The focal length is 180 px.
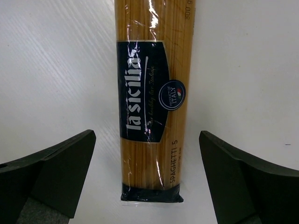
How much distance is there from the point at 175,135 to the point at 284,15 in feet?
0.571

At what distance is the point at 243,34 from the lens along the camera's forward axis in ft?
0.648

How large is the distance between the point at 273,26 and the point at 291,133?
0.137 metres

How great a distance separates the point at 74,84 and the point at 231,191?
0.612ft

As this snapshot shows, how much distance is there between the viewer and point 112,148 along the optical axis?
0.765ft

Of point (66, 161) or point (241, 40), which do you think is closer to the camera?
point (66, 161)

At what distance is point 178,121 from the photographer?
7.80 inches

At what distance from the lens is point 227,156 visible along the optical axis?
3.63 inches

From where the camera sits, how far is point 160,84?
6.94 inches

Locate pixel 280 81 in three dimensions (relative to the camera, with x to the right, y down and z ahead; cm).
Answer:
(15.0, -3.5, 21.5)

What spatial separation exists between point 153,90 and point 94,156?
12.3cm

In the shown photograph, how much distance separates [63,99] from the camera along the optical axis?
21.1 centimetres

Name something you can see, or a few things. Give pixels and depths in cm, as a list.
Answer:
- flat-lying spaghetti packet [154, 100]: 18.1 cm

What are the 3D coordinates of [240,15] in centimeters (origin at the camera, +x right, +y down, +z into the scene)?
(9.2, -10.1, 19.2)

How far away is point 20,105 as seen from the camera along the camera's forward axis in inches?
8.33

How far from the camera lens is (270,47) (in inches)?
7.99

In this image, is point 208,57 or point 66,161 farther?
point 208,57

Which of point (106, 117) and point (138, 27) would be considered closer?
point (138, 27)
